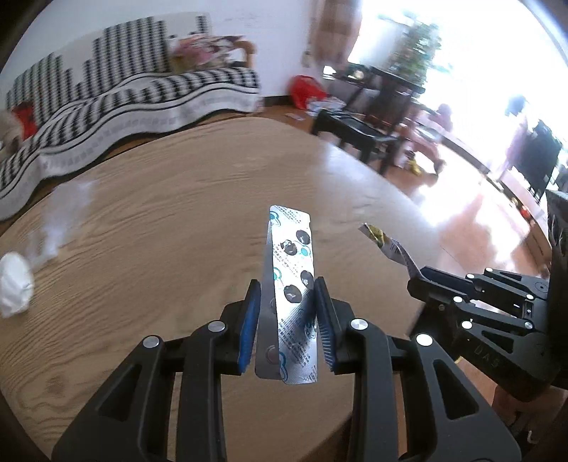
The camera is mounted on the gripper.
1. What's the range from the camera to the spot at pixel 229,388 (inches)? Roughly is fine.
5 in, roughly.
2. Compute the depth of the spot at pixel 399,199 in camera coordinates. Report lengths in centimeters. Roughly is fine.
The spot at pixel 399,199 sits about 33 cm away.
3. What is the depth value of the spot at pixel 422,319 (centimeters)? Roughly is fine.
I'd estimate 14 cm.
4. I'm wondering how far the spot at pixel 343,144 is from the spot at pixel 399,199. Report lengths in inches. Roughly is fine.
48 in or so.
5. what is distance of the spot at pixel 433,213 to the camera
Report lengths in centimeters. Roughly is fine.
The spot at pixel 433,213 sits about 109 cm away.
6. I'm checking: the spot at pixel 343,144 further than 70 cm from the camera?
Yes.
